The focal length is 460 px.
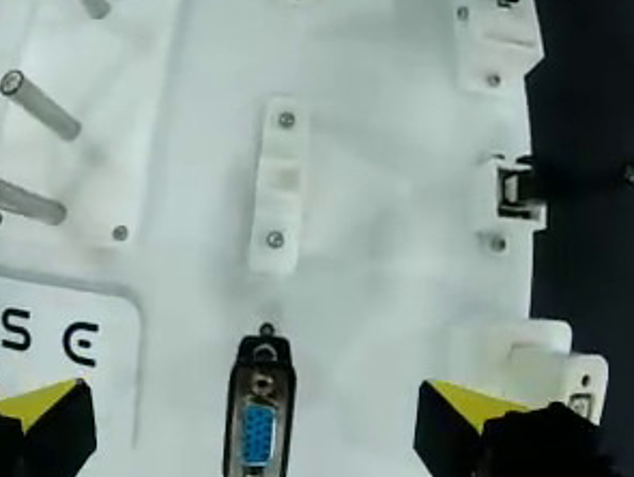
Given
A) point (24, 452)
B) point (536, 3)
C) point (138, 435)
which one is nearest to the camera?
point (24, 452)

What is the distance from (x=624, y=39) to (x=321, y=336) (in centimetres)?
21.1

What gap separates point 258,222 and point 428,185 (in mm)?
60

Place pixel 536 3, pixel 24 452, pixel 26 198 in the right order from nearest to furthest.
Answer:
pixel 24 452 → pixel 26 198 → pixel 536 3

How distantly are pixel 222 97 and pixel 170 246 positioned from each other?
5.5 centimetres

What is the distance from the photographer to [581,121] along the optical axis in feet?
0.557

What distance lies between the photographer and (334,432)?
0.472 feet

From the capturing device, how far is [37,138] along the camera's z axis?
0.457 ft

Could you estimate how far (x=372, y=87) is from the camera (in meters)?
0.157

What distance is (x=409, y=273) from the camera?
5.93 inches

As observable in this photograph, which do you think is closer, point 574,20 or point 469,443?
point 469,443

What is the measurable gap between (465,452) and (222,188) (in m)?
0.109

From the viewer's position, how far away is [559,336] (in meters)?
0.120

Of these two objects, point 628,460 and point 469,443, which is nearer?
point 469,443

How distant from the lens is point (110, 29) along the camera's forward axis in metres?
0.146

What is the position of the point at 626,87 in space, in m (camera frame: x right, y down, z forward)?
(0.153, -0.072, 0.176)

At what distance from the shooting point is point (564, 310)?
16.0 centimetres

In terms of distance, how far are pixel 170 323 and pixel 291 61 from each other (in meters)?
0.101

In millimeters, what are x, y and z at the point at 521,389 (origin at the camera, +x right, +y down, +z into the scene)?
(56, 41, 110)

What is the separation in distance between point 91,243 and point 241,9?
103 millimetres

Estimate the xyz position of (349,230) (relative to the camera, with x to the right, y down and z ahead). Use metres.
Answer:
(0.011, -0.002, 0.150)

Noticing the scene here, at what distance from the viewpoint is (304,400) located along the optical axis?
0.471 ft

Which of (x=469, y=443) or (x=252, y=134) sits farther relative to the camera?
(x=252, y=134)
